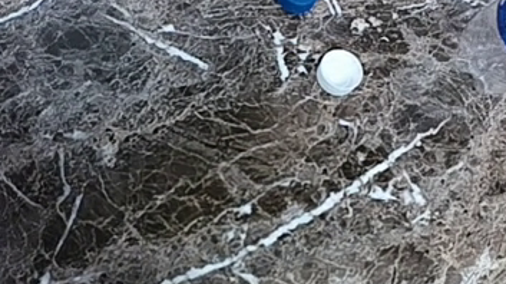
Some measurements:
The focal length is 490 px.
- A card covers exactly one half of the image, right or left. Which half must it be if the white cap at 339,73 is hidden?
- right
- Would the NumPy slice img[:, :img.shape[1] // 2] include the white cap at 339,73?
- no
